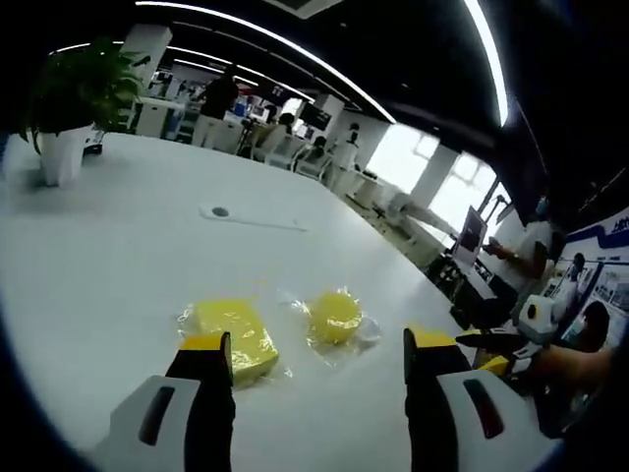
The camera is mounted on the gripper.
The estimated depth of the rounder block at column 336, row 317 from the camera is 28.2 centimeters.
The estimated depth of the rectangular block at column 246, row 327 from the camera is 19.7 centimeters.
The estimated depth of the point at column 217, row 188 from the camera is 53.0 centimeters.
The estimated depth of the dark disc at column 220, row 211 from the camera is 43.8 centimeters.
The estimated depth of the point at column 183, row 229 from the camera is 32.5 centimeters.
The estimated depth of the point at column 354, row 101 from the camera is 524.3 centimeters.
